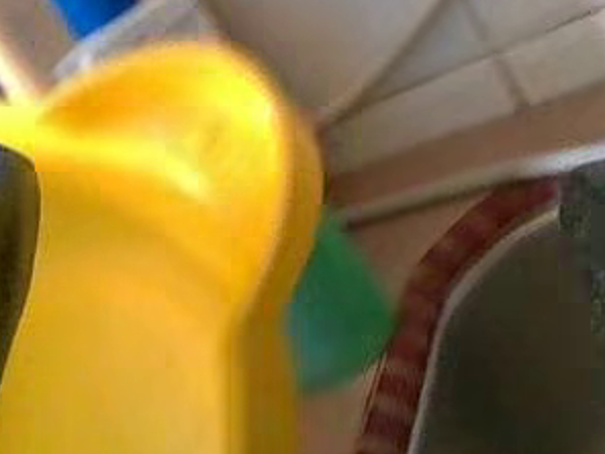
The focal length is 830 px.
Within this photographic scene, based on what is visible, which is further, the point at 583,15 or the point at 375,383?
the point at 583,15

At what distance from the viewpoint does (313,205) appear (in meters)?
0.120

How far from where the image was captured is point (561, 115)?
0.414 m

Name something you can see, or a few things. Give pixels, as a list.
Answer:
- bowl (109, 383)

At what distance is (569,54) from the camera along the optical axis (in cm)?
41.6

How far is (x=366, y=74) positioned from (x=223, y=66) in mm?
334

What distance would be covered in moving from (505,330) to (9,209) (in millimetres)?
312

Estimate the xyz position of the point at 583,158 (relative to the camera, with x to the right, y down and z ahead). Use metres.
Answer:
(0.121, -0.031, 0.363)

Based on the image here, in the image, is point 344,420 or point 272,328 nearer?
point 272,328

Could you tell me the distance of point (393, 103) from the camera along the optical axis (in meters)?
0.459

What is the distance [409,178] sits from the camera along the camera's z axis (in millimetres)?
447

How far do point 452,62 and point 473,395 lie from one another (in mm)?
179

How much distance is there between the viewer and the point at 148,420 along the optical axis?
15.1 cm

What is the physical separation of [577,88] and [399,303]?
0.518ft

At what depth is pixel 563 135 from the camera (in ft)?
1.307

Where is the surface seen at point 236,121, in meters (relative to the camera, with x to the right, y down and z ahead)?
(-0.011, -0.017, 0.128)

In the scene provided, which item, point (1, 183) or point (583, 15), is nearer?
point (1, 183)

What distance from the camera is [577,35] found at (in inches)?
16.10
